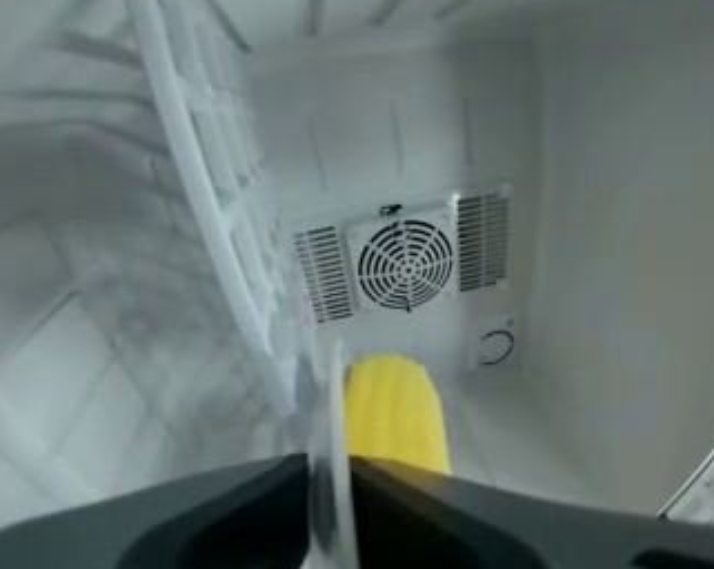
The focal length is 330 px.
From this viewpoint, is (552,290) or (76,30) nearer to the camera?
(76,30)

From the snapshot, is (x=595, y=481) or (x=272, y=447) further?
(x=272, y=447)

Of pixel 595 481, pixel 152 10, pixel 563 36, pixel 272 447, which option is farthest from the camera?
pixel 272 447

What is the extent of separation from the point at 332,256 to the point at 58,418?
230 millimetres

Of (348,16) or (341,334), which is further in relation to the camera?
(341,334)

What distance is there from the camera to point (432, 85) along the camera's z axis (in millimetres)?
219

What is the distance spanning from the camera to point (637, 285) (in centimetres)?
19.3

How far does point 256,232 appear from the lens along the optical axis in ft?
0.391

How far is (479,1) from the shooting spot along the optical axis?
145 mm

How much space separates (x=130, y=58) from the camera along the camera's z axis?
114mm

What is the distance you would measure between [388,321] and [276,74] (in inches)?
8.70

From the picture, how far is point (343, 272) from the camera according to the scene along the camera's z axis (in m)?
0.276

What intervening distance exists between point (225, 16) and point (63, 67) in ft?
0.224

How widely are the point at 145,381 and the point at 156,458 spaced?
7.3 cm

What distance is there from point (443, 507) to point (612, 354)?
0.787 ft

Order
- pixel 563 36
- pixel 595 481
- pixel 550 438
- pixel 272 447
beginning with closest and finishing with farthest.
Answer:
1. pixel 563 36
2. pixel 595 481
3. pixel 550 438
4. pixel 272 447

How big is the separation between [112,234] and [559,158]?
358mm

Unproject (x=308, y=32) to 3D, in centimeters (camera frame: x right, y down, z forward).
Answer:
(-2.6, -14.3, 16.2)

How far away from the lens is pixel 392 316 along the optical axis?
0.306 metres

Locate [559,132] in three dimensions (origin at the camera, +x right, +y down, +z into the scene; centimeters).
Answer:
(15.7, -11.7, 22.7)

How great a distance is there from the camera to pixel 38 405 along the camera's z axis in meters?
0.147

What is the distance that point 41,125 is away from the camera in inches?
5.74

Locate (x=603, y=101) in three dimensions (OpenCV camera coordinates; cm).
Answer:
(16.2, -11.9, 17.8)
